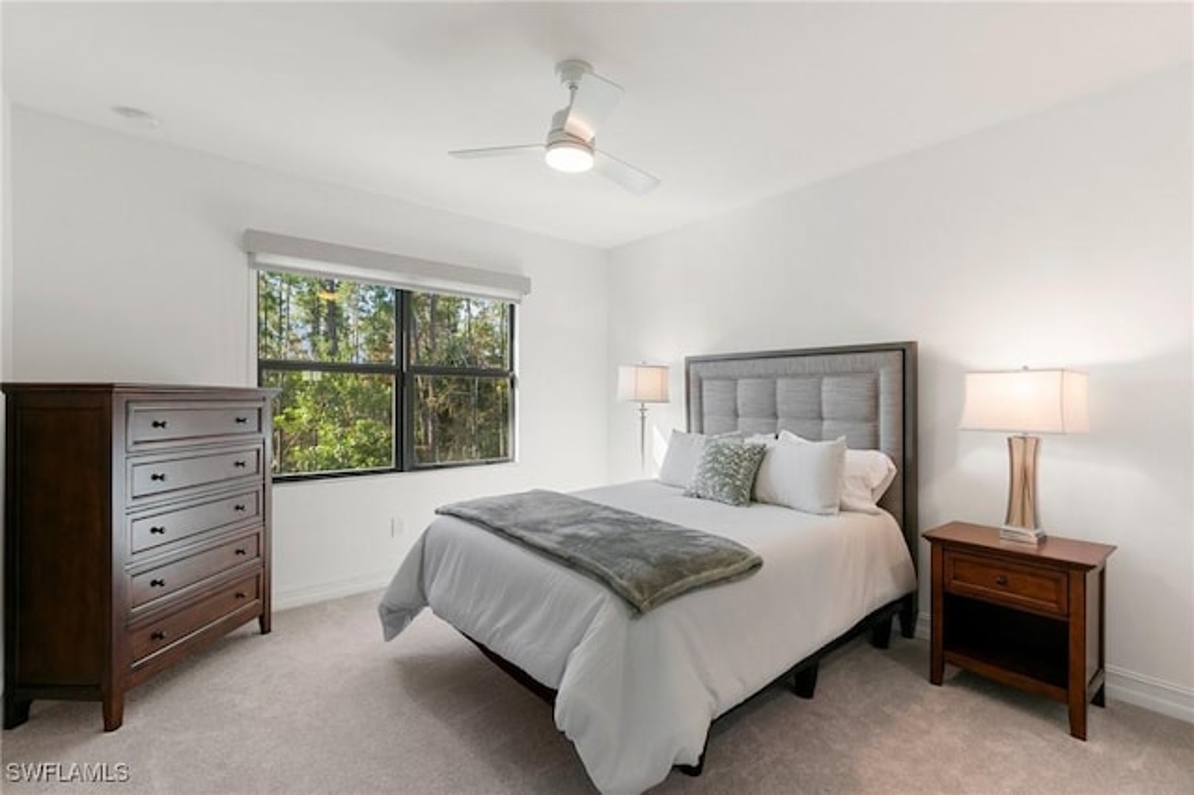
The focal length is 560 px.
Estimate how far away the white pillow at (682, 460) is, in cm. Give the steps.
Edge pixels: (690, 432), (674, 487)
Physical size ≈ 35.3 cm
Size in pixels = √((690 − 674)² + (487 − 432)²) = 57 px
Depth = focal length × physical size ÷ size in pixels = 560 × 35.3 ÷ 57 = 346.8 cm
